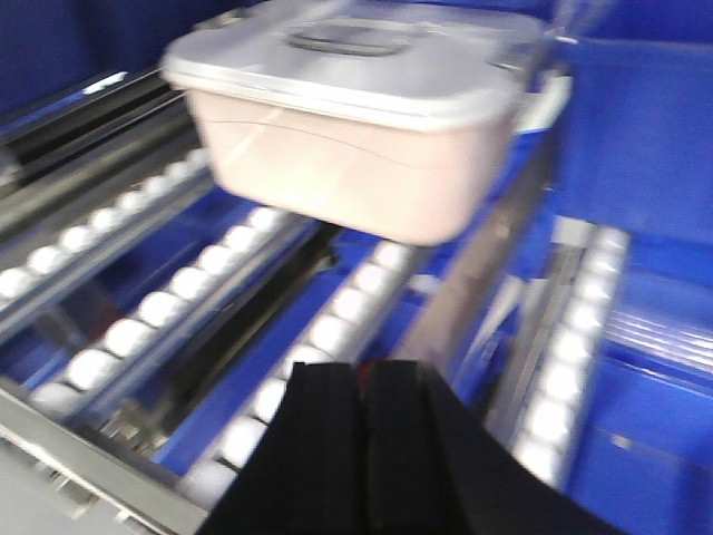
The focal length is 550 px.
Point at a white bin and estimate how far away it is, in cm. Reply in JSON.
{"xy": [362, 116], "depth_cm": 40.4}
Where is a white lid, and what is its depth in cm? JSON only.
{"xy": [399, 66], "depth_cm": 43.9}
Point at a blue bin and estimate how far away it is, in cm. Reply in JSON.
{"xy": [637, 136], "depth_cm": 44.7}
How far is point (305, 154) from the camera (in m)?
0.473
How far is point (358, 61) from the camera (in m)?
0.451
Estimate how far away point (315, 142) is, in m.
0.458
